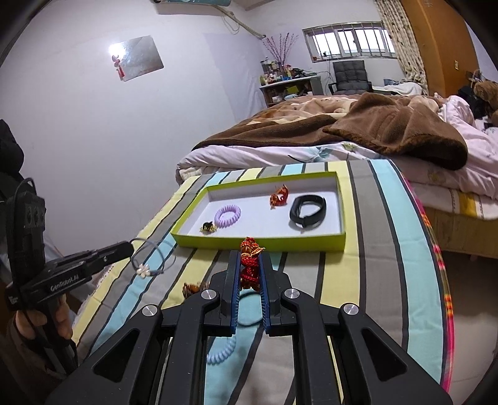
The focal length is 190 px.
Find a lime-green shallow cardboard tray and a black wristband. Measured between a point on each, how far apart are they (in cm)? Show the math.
Lime-green shallow cardboard tray: pixel (327, 242), depth: about 21.8 cm
Black wristband: pixel (307, 221), depth: about 26.6 cm
Difference across the image: about 2.6 cm
Depth difference = 26.6 - 21.8 = 4.8 cm
Distance = sqrt(difference across the image^2 + depth difference^2) = sqrt(2.6^2 + 4.8^2) = 5.5 cm
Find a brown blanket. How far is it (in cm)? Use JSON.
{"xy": [391, 125], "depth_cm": 42.9}
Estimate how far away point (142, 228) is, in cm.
132.8
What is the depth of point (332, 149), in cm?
52.7
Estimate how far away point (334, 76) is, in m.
1.904
